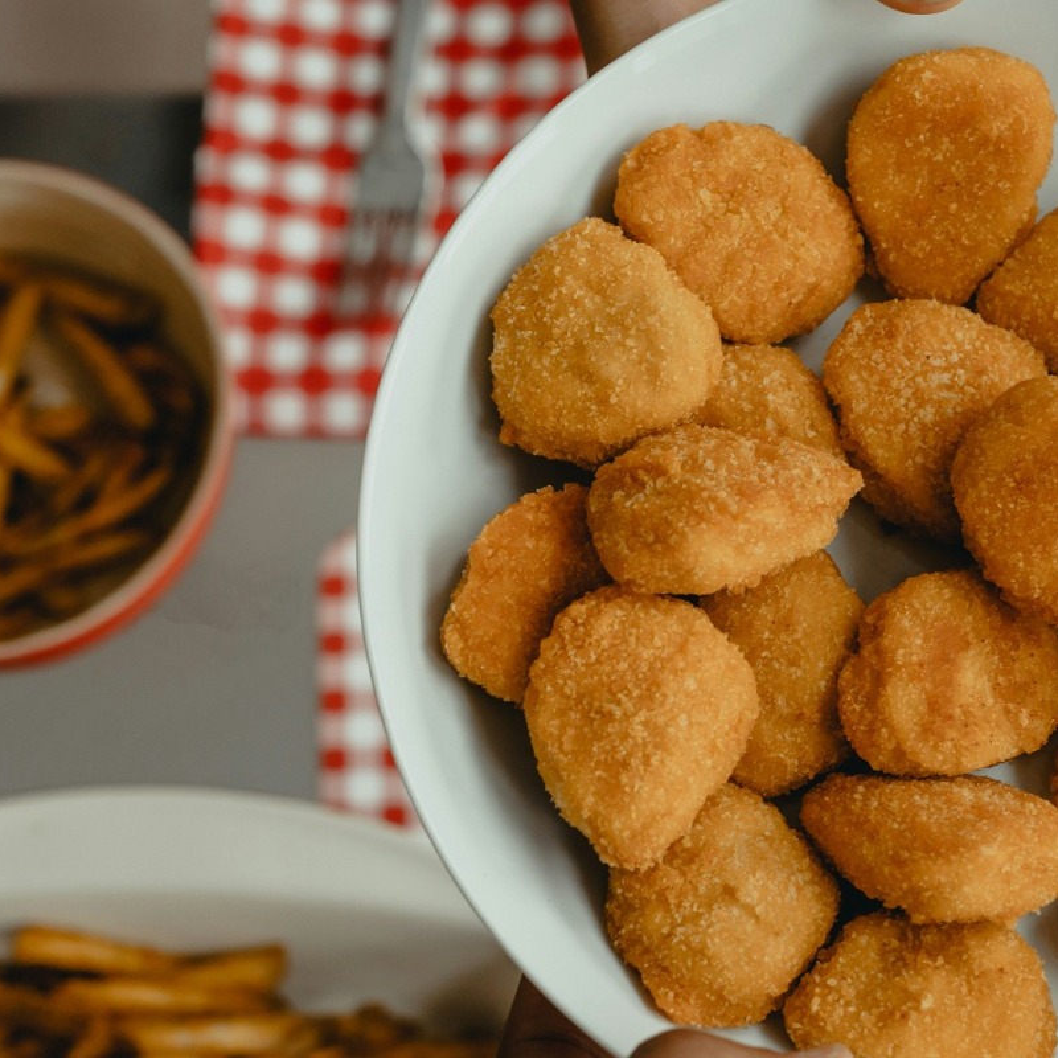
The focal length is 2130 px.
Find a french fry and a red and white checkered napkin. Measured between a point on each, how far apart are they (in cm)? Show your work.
French fry: at (155, 996), depth ~ 53.6 cm
Red and white checkered napkin: at (349, 701), depth ~ 56.1 cm
Difference in the image plane ~ 8.6 cm
Depth difference = 56.1 - 53.6 = 2.5 cm
Distance = sqrt(difference in the image plane**2 + depth difference**2) = sqrt(8.6**2 + 2.5**2) = 9.0 cm
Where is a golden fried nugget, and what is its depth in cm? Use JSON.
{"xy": [944, 843], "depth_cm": 41.2}
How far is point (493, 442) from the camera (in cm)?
44.1
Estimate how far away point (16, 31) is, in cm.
57.3
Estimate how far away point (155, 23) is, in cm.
57.3
